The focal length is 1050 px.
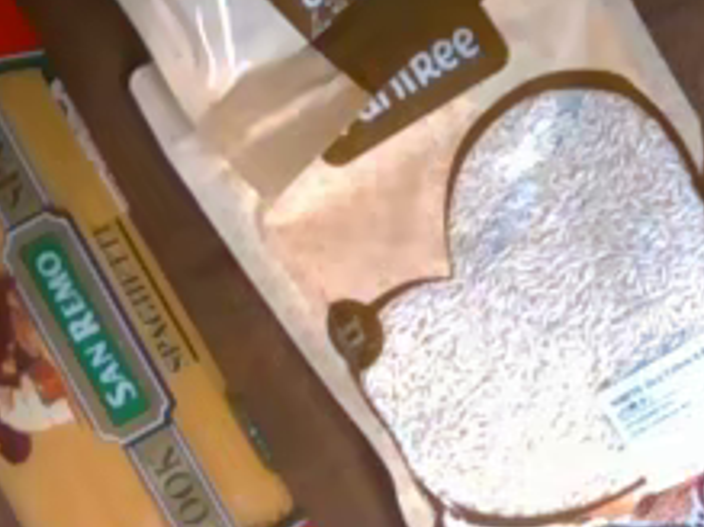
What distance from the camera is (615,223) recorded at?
32.8 centimetres

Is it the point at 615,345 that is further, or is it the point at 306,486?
the point at 306,486

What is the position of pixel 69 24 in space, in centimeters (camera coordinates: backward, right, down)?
(-37.7, -9.9, -8.5)

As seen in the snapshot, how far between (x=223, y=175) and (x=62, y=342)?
0.248 feet

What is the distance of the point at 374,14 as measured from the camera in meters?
0.332

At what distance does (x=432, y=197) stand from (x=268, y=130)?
0.057m

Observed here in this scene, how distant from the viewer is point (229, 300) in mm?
369

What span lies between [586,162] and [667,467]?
10.0 centimetres

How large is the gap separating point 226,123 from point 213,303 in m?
0.067

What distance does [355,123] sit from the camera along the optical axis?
0.340 metres

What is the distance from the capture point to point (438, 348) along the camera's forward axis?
1.093 ft

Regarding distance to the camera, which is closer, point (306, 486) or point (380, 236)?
point (380, 236)

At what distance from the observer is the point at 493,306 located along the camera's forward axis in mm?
331

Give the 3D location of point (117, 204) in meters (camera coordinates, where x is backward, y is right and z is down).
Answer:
(-0.363, -0.079, -0.020)

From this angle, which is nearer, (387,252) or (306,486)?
(387,252)

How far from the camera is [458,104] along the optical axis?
338 mm

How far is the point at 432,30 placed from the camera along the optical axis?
335mm

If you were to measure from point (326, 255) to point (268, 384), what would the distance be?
5.5cm

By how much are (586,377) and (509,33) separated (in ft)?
0.371

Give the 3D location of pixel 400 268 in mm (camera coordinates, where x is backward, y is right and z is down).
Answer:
(-336, 16, 2)

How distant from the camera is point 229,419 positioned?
0.355m
